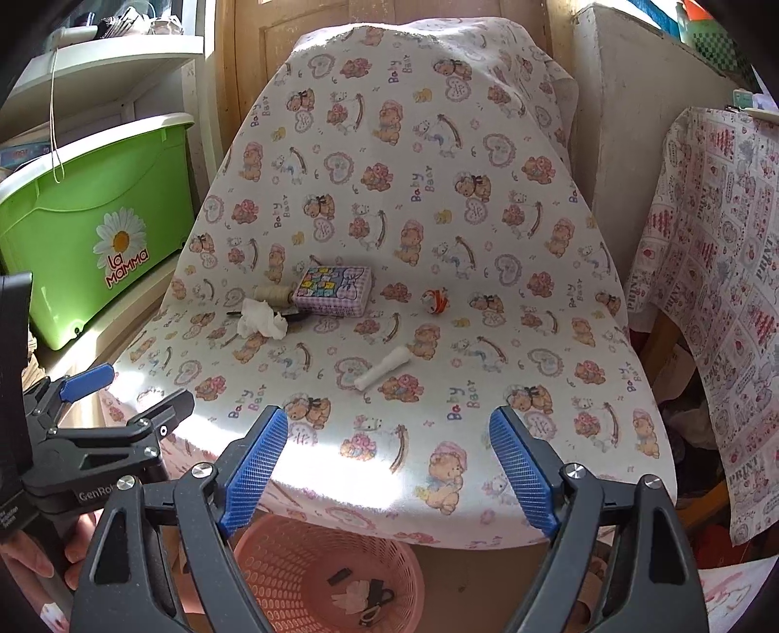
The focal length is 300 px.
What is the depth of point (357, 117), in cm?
25.0
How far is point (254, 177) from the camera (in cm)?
29.5
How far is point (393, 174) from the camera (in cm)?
27.7
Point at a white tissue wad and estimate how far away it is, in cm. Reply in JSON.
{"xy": [258, 317], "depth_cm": 27.9}
